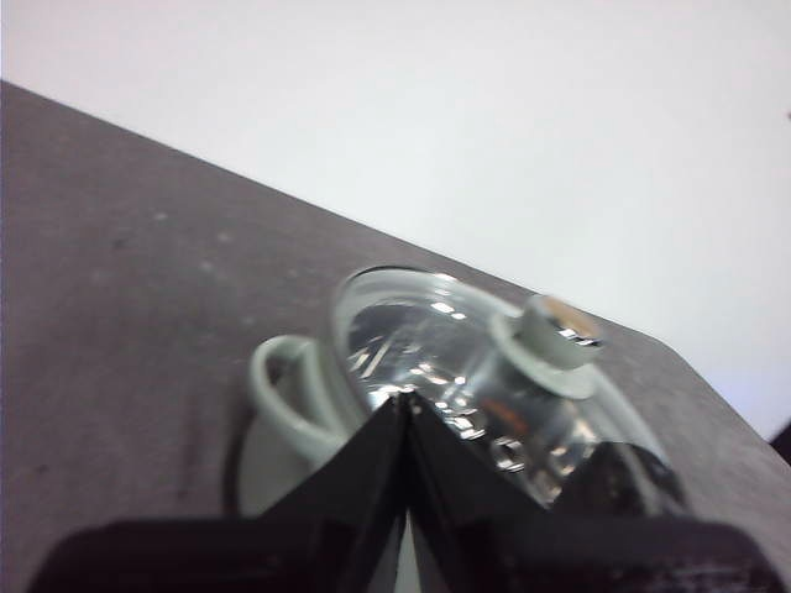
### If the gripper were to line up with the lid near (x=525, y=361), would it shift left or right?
Right

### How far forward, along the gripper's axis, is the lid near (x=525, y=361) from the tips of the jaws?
0.150 metres

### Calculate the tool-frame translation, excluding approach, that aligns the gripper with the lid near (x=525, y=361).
Right 0.064 metres and down 0.064 metres

